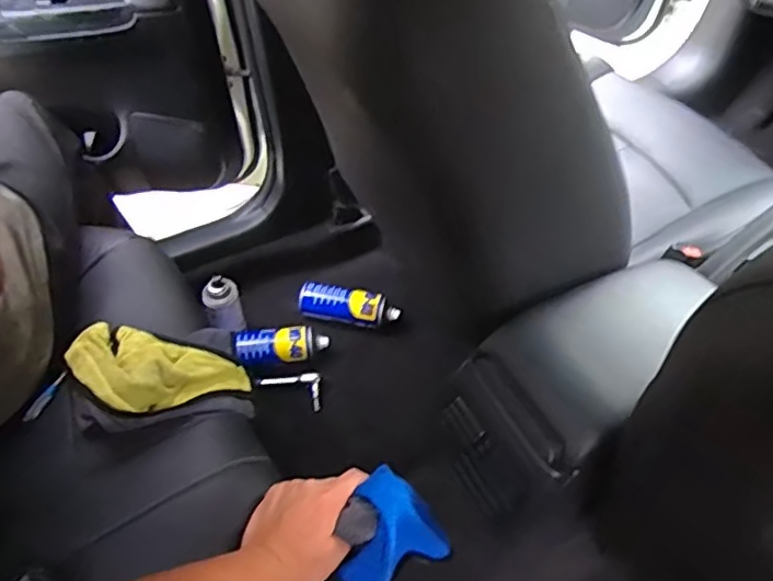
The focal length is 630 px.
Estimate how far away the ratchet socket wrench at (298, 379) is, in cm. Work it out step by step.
Opposite edges: (256, 379), (321, 408)
Actual span parallel to the image plane ≈ 12.7 cm
Apparent span = √((321 − 256)² + (408 − 379)²) = 71 px
Depth = focal length × actual span / apparent span = 630 × 12.7 / 71 = 112.7 cm
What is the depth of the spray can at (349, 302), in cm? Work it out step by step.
Opposite edges: (298, 297), (402, 315)
Actual span parallel to the image plane ≈ 20.0 cm
Apparent span = √((402 − 298)² + (315 − 297)²) = 106 px
Depth = focal length × actual span / apparent span = 630 × 20.0 / 106 = 118.9 cm
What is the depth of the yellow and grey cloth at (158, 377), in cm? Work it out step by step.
Opposite edges: (70, 391), (247, 372)
Actual span parallel to the image plane ≈ 20.6 cm
Apparent span = √((247 − 70)² + (391 − 372)²) = 178 px
Depth = focal length × actual span / apparent span = 630 × 20.6 / 178 = 72.9 cm
